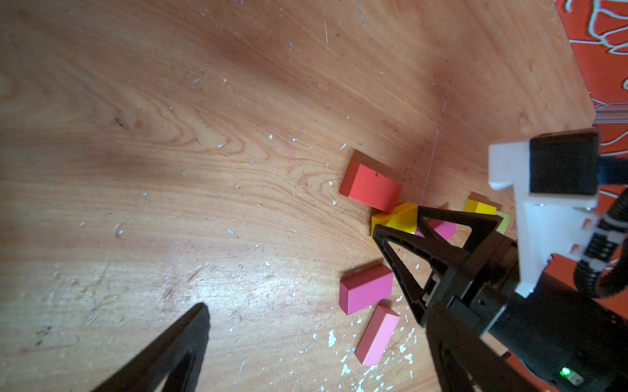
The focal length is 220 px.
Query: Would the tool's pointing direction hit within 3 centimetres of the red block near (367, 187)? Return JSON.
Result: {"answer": false}
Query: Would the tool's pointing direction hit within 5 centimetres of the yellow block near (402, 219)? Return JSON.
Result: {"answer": false}
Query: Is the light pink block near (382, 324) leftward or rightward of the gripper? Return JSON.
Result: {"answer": "right"}
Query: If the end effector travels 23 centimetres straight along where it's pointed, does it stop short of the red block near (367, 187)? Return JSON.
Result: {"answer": false}
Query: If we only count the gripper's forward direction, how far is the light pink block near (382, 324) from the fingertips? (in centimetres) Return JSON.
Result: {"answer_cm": 9}
